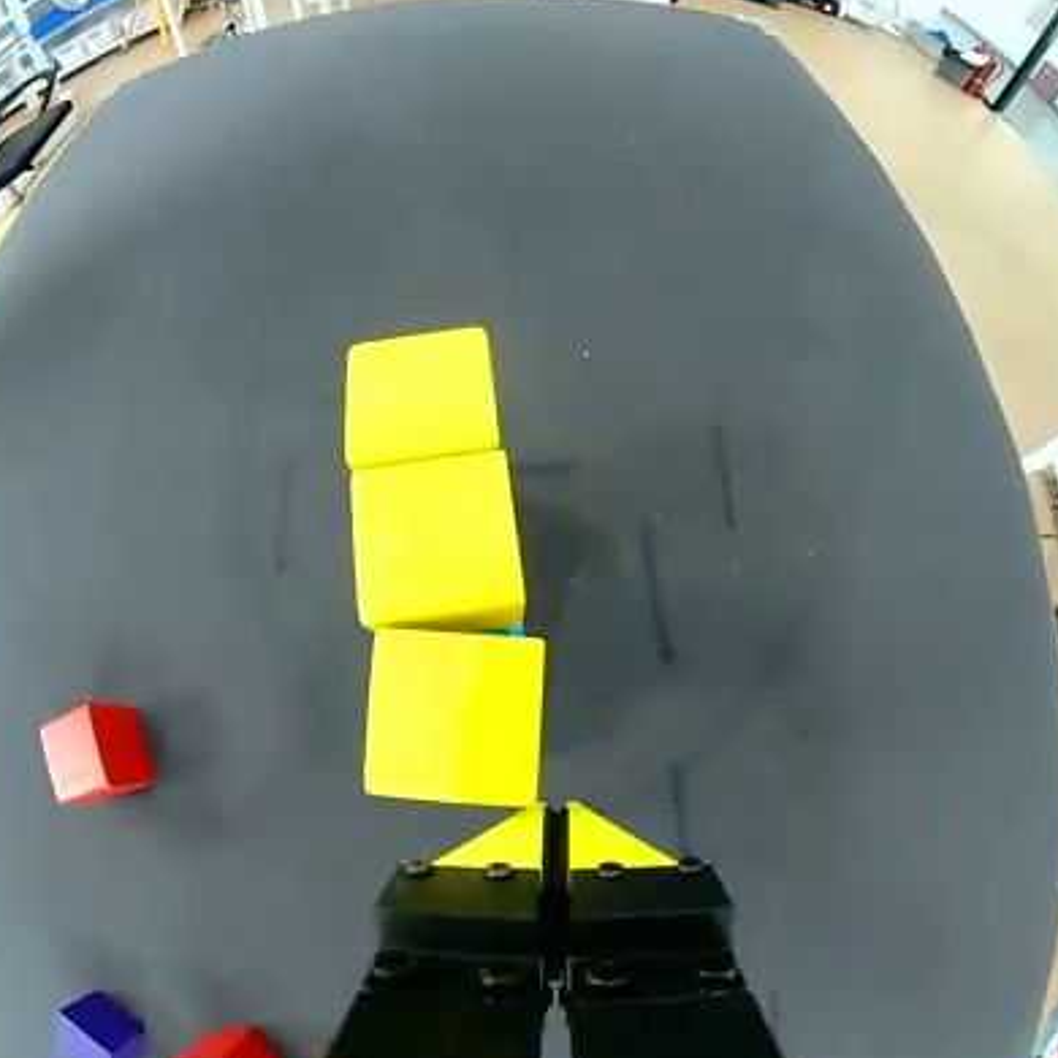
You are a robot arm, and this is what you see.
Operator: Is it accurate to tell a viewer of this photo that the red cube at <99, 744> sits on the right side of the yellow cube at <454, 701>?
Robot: no
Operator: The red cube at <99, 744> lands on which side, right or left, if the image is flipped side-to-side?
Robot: right
